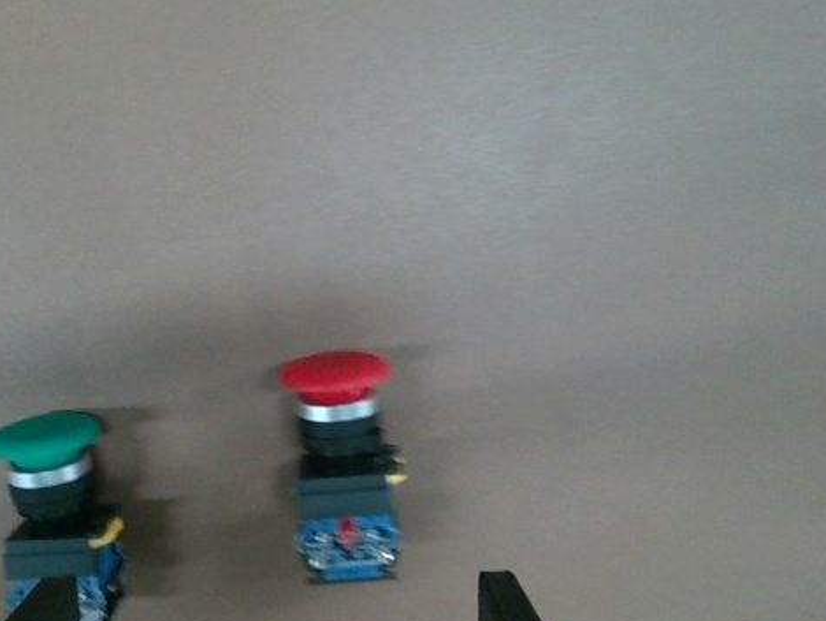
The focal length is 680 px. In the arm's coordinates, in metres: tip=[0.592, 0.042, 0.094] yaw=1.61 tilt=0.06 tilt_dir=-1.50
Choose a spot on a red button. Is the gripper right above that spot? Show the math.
Red button: pixel (341, 474)
Where the gripper would land: (302, 485)
Gap right in the picture: about 0.013 m
Gap up in the picture: about 0.004 m
Picture right, in the arm's axes = (cos(yaw), sin(yaw)) = (cos(1.61), sin(1.61)) = (-0.039, 0.999)
Picture up, in the arm's axes = (-sin(yaw), cos(yaw)) = (-0.999, -0.039)
Move = gap right * picture right + gap up * picture up = 0.013 * (-0.039, 0.999) + 0.004 * (-0.999, -0.039) = (-0.005, 0.013) m
Goal = tip + move = (0.592, 0.042) + (-0.005, 0.013) = (0.587, 0.055) m
Length of the move = sqrt((-0.005)^2 + 0.013^2) = 0.014 m
Lined up (within 0.02 m)? 0.014 < 0.02, so yes
